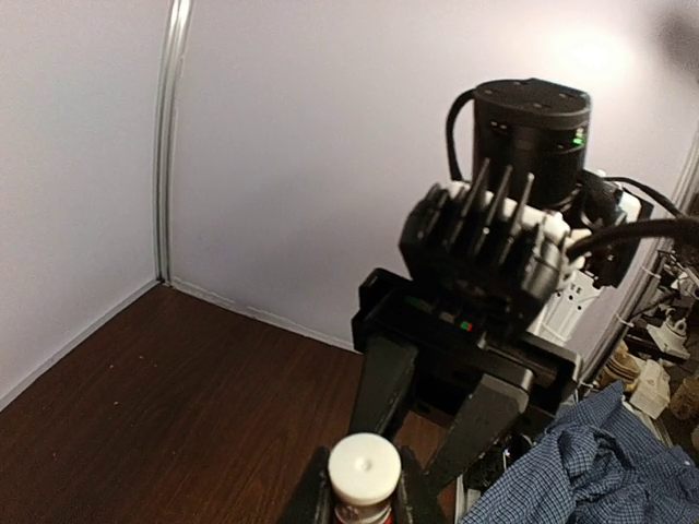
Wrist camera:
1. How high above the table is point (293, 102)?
433 mm
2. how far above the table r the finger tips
383 mm
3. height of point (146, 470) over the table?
0 mm
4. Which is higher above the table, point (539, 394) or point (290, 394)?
Point (539, 394)
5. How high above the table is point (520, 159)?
461 mm
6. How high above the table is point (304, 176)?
303 mm
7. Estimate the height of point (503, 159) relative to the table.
458 mm
